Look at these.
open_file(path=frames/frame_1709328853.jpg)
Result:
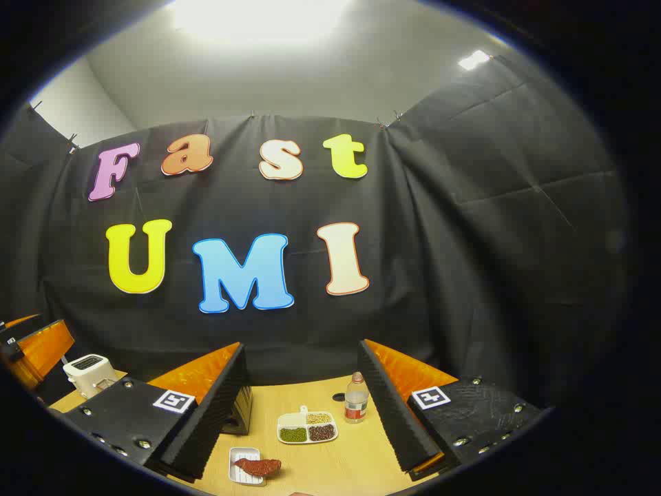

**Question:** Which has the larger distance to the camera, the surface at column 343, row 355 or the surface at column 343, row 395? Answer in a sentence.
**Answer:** Measured from the camera, the farther of the surface at column 343, row 355 and the surface at column 343, row 395 is the surface at column 343, row 355.

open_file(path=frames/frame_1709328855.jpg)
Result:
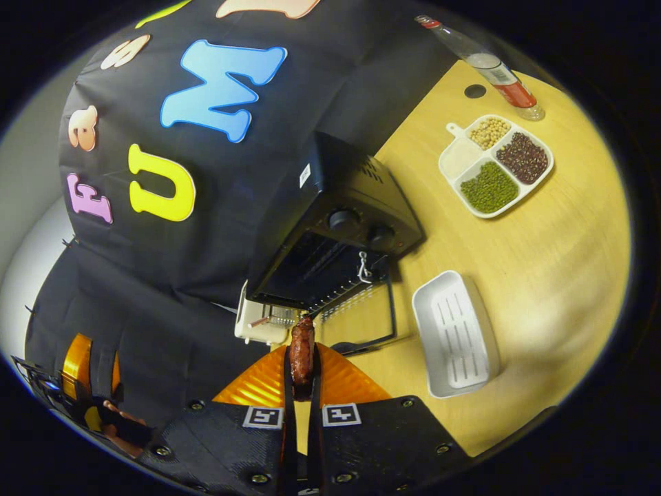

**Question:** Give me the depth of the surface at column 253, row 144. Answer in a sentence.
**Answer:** The surface at column 253, row 144 has a depth from the camera of 482 mm.

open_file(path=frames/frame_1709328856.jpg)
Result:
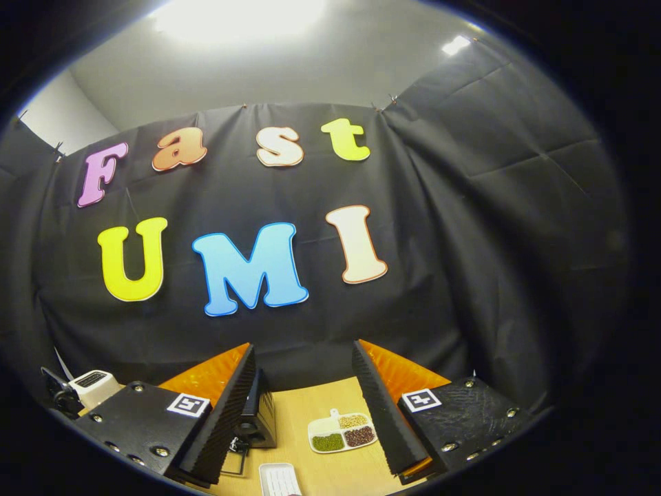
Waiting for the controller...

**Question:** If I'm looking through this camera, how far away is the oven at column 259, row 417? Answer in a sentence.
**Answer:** The oven at column 259, row 417 lies at roughly 286 mm from the camera.

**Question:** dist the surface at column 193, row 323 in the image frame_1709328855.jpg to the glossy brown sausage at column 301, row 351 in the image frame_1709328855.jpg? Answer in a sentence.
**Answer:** Between the surface at column 193, row 323 in the image frame_1709328855.jpg and the glossy brown sausage at column 301, row 351 in the image frame_1709328855.jpg, the distance is 1160 mm.

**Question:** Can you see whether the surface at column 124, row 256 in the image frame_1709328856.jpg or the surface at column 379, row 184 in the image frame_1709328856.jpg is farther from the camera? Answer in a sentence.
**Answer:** Seen from the camera, of the surface at column 124, row 256 in the image frame_1709328856.jpg and the surface at column 379, row 184 in the image frame_1709328856.jpg the further one is the surface at column 379, row 184 in the image frame_1709328856.jpg.

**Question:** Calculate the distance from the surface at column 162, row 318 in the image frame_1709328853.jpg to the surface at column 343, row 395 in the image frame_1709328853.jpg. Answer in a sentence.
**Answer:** The straight-line distance between the surface at column 162, row 318 in the image frame_1709328853.jpg and the surface at column 343, row 395 in the image frame_1709328853.jpg is 688 mm.

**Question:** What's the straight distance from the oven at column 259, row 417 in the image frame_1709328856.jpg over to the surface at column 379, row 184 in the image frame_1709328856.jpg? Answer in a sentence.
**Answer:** distance from the oven at column 259, row 417 in the image frame_1709328856.jpg to the surface at column 379, row 184 in the image frame_1709328856.jpg is roughly 943 mm

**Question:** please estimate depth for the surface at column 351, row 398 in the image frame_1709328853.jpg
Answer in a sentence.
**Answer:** In camera coordinates, the surface at column 351, row 398 in the image frame_1709328853.jpg has a depth of 412 mm.

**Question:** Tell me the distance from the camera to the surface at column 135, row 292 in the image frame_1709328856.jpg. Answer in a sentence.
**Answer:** The surface at column 135, row 292 in the image frame_1709328856.jpg sits 505 mm from the camera.

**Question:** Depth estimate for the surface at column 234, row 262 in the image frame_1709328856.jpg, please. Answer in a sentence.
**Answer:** The scene depth at the surface at column 234, row 262 in the image frame_1709328856.jpg is 639 mm.

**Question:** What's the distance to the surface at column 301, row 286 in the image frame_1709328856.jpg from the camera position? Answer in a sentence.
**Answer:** Judging by eye, the surface at column 301, row 286 in the image frame_1709328856.jpg is 681 mm from the camera.

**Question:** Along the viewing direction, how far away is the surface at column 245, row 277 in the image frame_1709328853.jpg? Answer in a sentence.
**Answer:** From where the picture was taken, the surface at column 245, row 277 in the image frame_1709328853.jpg is about 711 mm away.

